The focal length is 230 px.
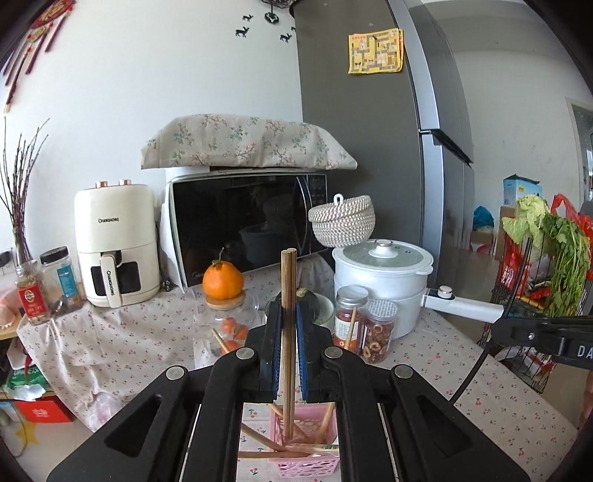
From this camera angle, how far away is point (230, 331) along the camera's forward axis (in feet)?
1.54

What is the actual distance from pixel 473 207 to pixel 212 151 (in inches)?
55.25

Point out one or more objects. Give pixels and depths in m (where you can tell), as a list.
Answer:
- flowery counter (463, 371): 0.307 m
- microwave (245, 226): 0.556 m
- orange (222, 280): 0.405 m
- brown wooden chopstick (287, 297): 0.117 m
- white pot (384, 274): 0.393 m
- pink basket (308, 464)

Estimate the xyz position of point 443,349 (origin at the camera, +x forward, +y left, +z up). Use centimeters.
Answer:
(38.5, -34.2, -22.1)

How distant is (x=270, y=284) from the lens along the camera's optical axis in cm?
67.4

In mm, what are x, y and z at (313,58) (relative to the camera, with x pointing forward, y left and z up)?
(765, -108, 880)

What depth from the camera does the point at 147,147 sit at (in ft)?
1.07

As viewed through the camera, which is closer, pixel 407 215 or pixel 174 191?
pixel 174 191

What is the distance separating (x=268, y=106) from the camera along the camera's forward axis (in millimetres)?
842

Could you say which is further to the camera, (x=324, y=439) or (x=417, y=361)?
(x=417, y=361)

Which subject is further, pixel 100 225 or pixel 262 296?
pixel 262 296

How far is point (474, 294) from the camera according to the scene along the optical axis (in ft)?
3.98

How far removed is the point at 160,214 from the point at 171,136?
0.26m

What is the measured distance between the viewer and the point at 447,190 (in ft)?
1.89

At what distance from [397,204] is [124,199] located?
0.78 metres

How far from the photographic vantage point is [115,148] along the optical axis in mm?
535

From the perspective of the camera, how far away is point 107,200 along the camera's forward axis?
1.251 feet

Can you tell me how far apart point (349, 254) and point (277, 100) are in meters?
0.80
